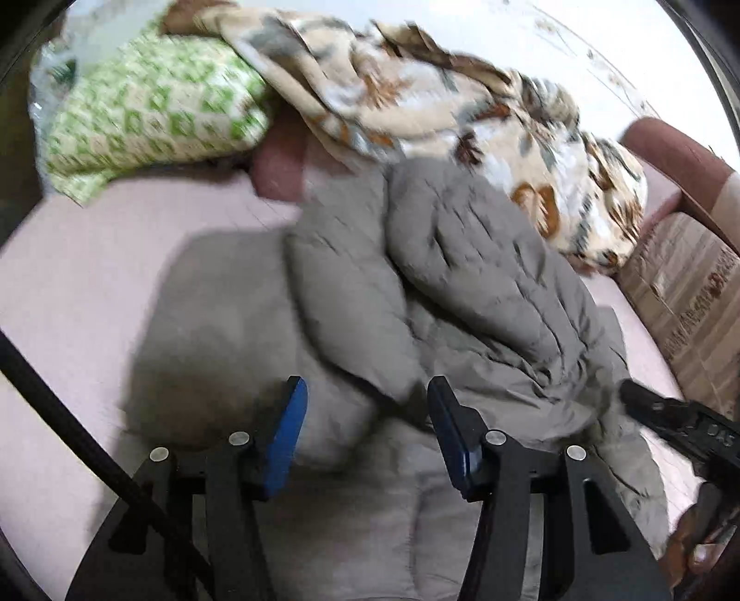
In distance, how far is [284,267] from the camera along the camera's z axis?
185 mm

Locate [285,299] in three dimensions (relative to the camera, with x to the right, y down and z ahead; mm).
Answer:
(-49, -5, 164)

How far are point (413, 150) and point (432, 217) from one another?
0.229 meters

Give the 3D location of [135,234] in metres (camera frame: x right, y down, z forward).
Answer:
(-0.293, -0.093, 0.261)

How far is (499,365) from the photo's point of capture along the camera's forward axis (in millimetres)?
147

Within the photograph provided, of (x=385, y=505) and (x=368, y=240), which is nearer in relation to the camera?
(x=385, y=505)

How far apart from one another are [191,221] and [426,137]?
0.343 m

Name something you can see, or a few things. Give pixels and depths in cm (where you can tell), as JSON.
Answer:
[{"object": "green pillow", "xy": [153, 110]}, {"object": "patterned blanket", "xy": [416, 93], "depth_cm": 35.4}, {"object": "pink bed", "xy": [93, 277]}, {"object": "grey quilted jacket", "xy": [416, 323], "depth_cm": 16.5}]

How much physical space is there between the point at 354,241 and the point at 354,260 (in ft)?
0.052

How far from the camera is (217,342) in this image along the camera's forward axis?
0.462 ft

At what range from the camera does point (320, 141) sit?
0.339m

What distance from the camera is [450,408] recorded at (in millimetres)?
92

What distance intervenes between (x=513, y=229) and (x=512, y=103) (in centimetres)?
40.5

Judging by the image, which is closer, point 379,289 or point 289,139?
point 379,289

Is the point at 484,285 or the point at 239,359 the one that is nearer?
the point at 239,359

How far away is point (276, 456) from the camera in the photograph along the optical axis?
7.3 cm

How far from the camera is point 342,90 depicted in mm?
294

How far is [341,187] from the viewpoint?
20.0 cm
